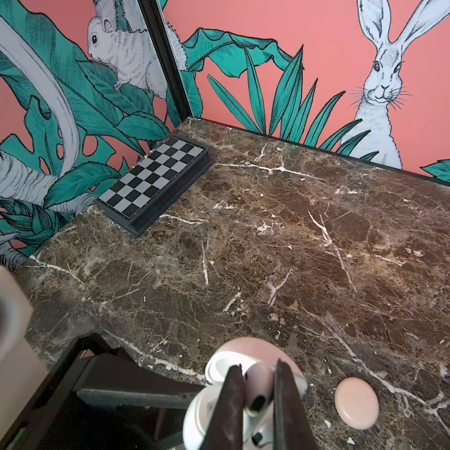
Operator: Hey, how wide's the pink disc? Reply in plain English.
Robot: About 4.9 cm.
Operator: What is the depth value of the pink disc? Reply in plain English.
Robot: The pink disc sits about 29.6 cm away.
